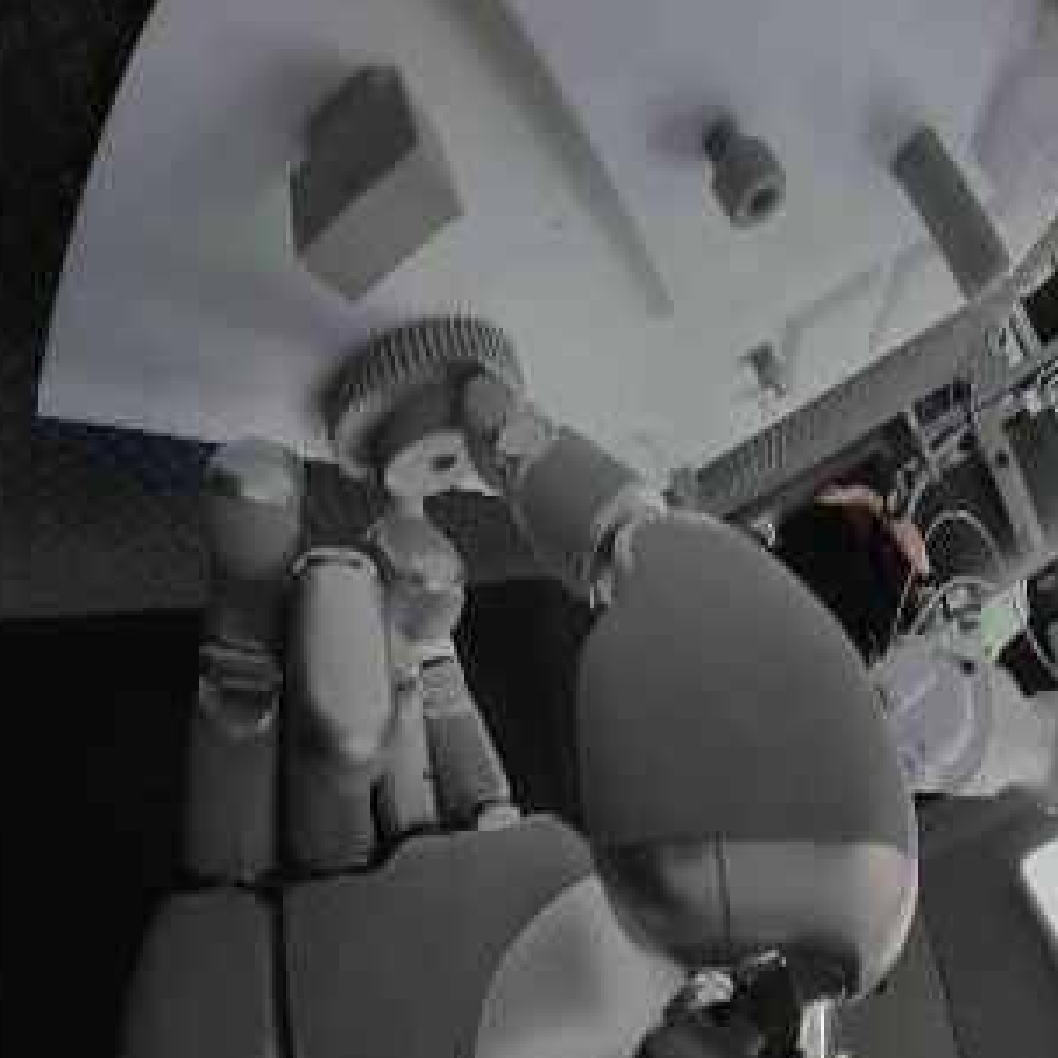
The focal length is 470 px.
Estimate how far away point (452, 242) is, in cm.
9.6
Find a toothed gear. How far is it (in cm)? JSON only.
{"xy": [385, 375], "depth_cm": 11.2}
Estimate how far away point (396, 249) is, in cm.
6.1
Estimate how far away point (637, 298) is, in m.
0.14
